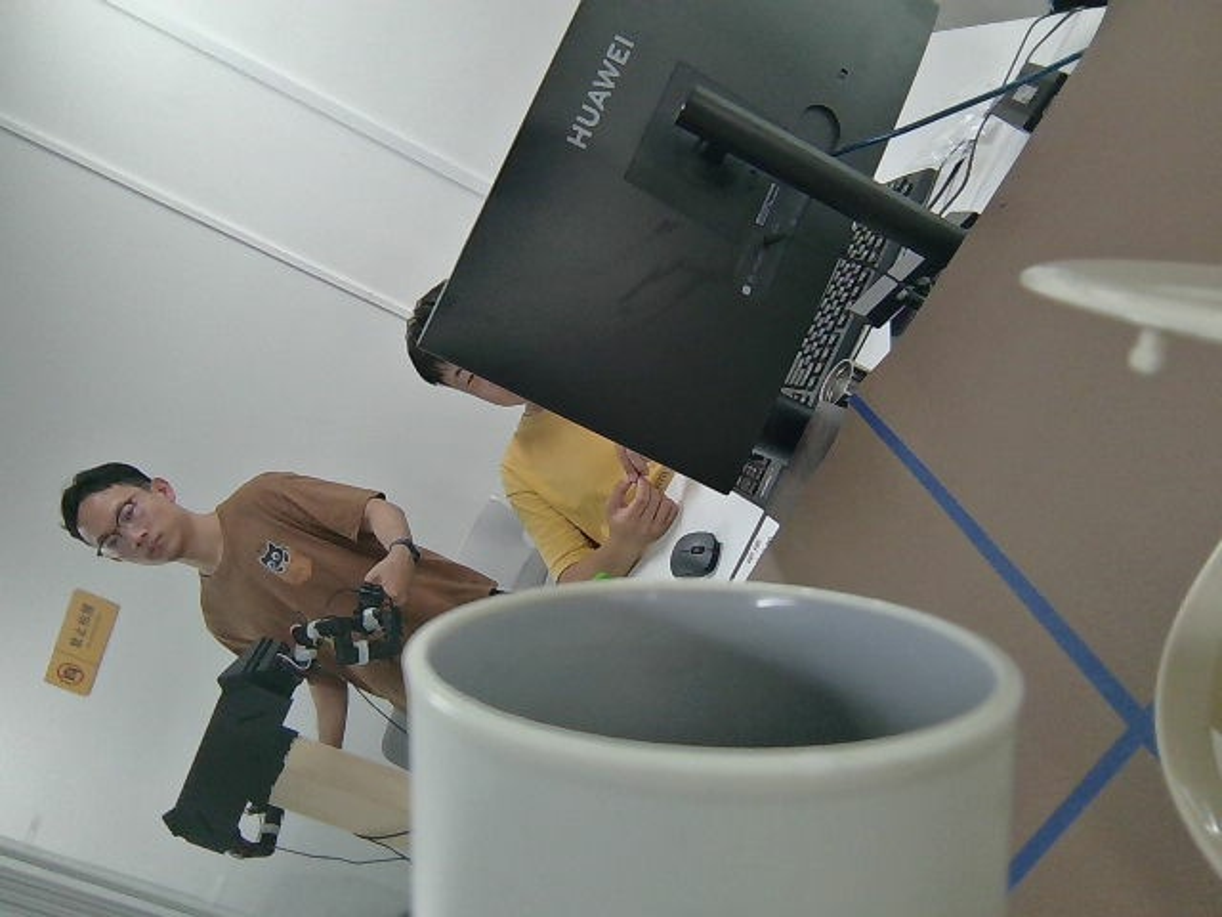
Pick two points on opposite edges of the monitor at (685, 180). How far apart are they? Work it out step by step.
Actual size: about 31.1 cm
Edges: (530, 108), (838, 252)
Apparent size = sqrt((838 - 530)^2 + (252 - 108)^2) = 340 px
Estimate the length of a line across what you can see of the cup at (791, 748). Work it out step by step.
Actual size: about 8.1 cm
Edges: (411, 748), (1012, 748)
Apparent size = 1012 - 411 = 601 px
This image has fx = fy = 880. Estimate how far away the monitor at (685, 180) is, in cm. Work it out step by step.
Distance = focal length * actual size / apparent size = 880 * 31.1 / 340 = 80.5 cm
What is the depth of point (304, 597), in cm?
200.6
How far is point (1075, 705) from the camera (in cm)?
39.8
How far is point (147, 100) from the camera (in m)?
2.365
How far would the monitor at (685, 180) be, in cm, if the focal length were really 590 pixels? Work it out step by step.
Distance = focal length * actual size / apparent size = 590 * 31.1 / 340 = 54.0 cm
